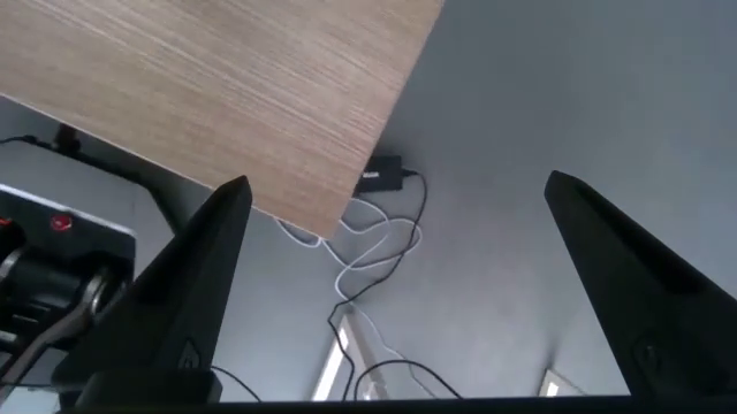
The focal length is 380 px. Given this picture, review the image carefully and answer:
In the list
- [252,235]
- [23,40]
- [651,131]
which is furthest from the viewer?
[651,131]

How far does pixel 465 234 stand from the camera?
1090 millimetres

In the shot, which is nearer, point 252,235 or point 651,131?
point 252,235

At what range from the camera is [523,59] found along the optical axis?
42.73 inches

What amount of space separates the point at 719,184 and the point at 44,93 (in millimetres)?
1759

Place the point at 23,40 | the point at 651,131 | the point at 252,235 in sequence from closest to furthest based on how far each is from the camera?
1. the point at 23,40
2. the point at 252,235
3. the point at 651,131

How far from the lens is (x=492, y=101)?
107.3 cm

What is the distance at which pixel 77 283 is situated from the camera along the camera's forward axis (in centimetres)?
78.9

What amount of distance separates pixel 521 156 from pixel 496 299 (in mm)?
430

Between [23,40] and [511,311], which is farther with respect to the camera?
[511,311]

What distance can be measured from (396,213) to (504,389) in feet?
2.09

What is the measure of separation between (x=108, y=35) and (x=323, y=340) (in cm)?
89.9

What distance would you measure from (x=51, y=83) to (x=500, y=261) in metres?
1.10

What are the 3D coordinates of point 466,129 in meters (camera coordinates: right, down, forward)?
(0.282, -0.214, 1.061)

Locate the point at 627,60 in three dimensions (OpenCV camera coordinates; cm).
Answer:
(81.7, -45.5, 117.5)

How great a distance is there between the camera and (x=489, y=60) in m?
1.06

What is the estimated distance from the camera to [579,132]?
1145mm

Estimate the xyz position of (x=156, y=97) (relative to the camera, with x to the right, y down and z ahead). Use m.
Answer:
(-0.139, -0.072, 0.249)

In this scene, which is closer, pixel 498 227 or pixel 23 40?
pixel 23 40

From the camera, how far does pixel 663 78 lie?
1211mm

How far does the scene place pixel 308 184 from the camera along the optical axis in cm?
27.9

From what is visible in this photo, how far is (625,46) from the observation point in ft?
3.85

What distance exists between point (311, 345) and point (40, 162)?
0.75 meters
